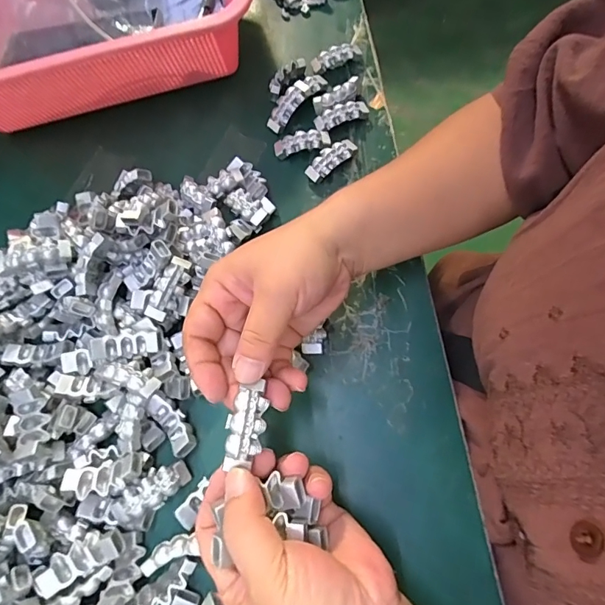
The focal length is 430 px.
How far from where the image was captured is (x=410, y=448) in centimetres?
28.6

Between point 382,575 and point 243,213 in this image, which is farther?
point 243,213

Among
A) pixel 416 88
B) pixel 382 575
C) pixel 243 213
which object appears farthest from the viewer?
pixel 416 88

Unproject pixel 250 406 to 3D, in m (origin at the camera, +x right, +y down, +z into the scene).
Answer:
(-0.028, 0.055, 0.235)

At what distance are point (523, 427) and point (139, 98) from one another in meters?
0.418

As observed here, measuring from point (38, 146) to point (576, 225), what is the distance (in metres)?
0.457

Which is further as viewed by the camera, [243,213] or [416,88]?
[416,88]

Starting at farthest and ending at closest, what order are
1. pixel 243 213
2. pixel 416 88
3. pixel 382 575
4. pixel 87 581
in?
pixel 416 88, pixel 243 213, pixel 87 581, pixel 382 575

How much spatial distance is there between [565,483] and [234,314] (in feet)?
0.596

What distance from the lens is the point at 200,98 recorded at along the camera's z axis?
416 millimetres

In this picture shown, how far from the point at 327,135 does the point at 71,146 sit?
0.247 m

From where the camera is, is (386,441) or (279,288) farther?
(386,441)

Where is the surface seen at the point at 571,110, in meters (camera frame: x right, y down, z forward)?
(0.159, -0.113, 0.243)

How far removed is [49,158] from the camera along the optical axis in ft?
1.358

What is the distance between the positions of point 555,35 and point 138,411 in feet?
1.243

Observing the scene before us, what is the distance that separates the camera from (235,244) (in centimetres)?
33.3

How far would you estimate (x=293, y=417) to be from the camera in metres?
0.303

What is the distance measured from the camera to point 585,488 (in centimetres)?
17.8

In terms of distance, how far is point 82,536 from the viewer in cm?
27.9

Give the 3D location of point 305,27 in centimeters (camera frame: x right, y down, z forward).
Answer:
(0.4, -28.3, 42.9)

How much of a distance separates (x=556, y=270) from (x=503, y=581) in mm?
194

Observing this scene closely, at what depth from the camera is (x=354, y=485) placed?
28.6 centimetres

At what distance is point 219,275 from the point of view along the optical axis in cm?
24.9
